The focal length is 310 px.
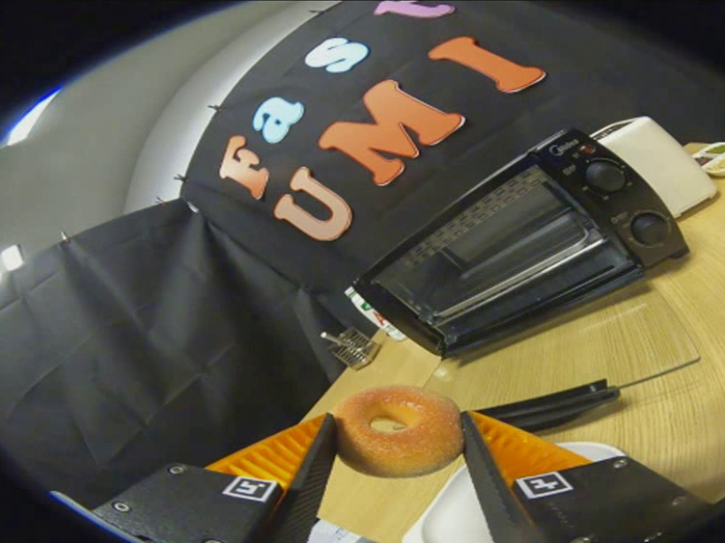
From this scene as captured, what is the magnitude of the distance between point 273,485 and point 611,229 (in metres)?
0.33

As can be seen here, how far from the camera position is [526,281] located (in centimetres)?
32.0

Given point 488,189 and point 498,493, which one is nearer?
point 498,493

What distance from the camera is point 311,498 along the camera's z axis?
7.4 cm

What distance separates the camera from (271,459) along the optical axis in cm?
8.7

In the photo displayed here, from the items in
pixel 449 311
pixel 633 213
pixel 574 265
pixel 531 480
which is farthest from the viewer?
pixel 449 311

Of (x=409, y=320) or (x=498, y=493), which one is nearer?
(x=498, y=493)

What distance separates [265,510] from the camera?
0.162 feet

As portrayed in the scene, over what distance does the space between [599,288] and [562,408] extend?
0.16 meters

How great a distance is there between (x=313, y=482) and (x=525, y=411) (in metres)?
0.20

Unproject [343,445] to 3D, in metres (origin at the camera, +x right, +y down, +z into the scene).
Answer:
(-0.011, 0.086, 0.116)

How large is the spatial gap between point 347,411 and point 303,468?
0.05m

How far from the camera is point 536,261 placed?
12.29 inches

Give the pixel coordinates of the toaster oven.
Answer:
[534,239]

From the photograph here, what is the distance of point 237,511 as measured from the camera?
4.6cm

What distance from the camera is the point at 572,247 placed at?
0.881 ft

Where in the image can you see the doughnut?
(399, 429)

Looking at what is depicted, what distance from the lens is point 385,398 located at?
0.14 m

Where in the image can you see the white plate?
[453,527]

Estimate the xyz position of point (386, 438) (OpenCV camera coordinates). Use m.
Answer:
(0.008, 0.080, 0.113)
